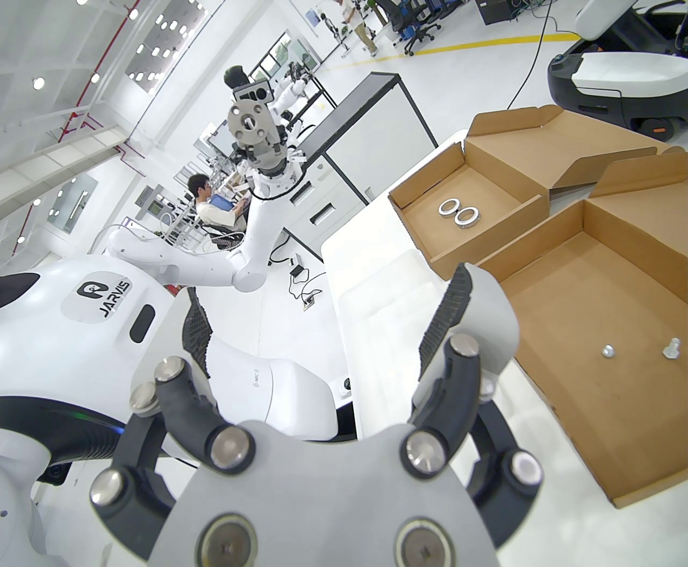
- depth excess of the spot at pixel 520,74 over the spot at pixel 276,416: 1.42 meters
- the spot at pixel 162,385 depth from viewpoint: 0.07 meters
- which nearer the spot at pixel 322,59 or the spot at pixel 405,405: the spot at pixel 405,405
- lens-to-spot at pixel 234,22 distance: 4.19 meters
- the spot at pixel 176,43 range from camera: 4.40 meters
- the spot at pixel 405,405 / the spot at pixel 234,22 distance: 6.19 meters
